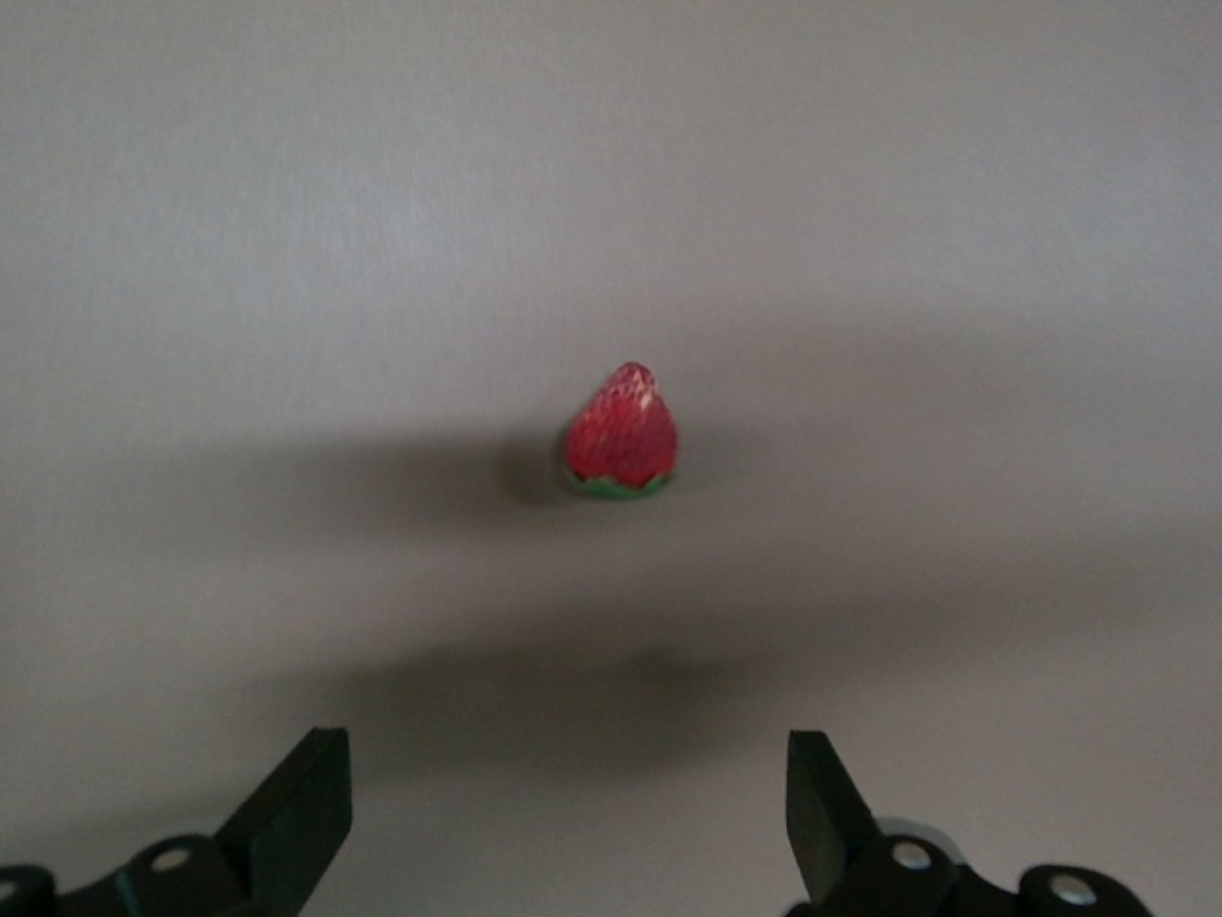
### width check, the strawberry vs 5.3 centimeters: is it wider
No

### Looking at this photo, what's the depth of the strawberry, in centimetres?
Roughly 21.0 centimeters.

